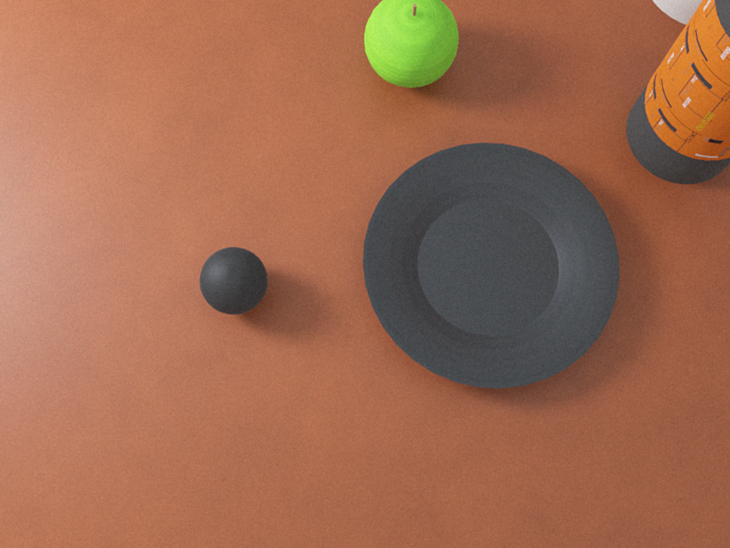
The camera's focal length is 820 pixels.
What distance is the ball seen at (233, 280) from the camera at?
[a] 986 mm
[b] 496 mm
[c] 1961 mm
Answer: [b]
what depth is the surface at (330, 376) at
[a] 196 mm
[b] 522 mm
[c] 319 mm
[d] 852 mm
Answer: [b]
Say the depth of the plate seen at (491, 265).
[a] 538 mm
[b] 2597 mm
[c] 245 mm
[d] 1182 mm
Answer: [a]
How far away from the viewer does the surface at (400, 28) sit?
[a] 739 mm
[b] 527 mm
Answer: [b]
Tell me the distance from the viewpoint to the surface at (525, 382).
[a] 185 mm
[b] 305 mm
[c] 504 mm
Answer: [c]
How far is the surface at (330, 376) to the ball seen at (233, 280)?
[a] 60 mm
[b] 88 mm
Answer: [b]
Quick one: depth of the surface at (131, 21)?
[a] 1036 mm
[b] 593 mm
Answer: [b]
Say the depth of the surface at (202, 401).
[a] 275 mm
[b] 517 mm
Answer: [b]
